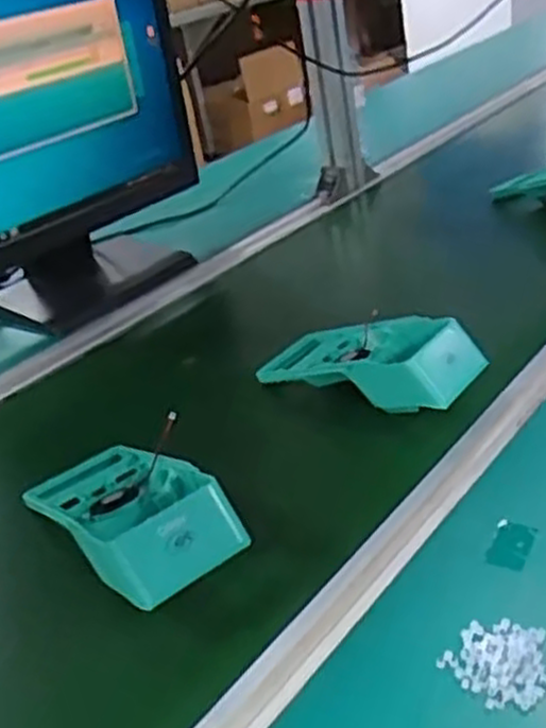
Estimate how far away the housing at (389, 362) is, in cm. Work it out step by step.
Edges: (256, 378), (486, 358)
Actual span ≈ 19.3 cm
Span in the image = √((486 − 256)² + (378 − 358)²) = 231 px
Focal length ≈ 830 px
Distance from the camera = focal length × actual span / span in the image = 830 × 19.3 / 231 = 69.3 cm
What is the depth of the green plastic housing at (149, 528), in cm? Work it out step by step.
Edges: (87, 561), (214, 477)
Actual span ≈ 10.1 cm
Span in the image = √((214 − 87)² + (561 − 477)²) = 152 px
Distance from the camera = focal length × actual span / span in the image = 830 × 10.1 / 152 = 55.2 cm
